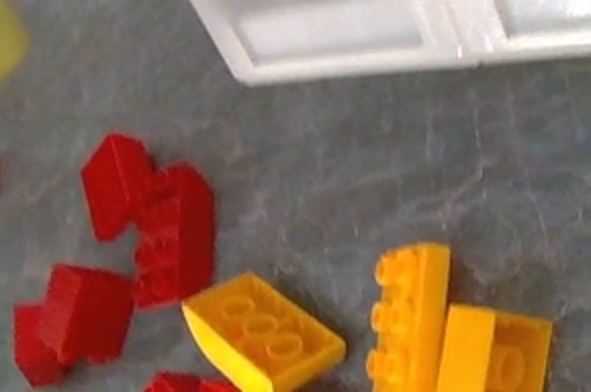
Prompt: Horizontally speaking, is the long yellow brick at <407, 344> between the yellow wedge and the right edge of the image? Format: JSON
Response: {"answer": "yes"}

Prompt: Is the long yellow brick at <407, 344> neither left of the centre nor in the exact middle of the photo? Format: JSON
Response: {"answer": "yes"}

